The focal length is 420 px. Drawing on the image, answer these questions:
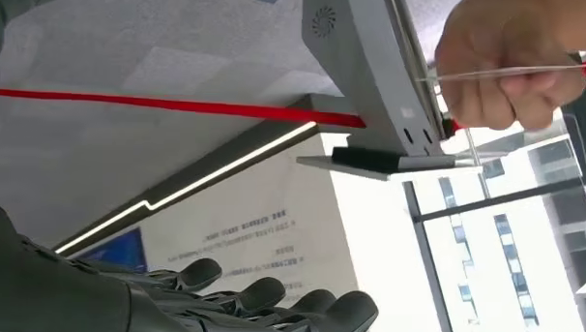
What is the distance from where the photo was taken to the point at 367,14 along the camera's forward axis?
51.00 inches

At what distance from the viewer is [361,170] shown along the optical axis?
1084 millimetres

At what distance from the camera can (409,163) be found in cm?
110.2

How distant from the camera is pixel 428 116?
1.287 m
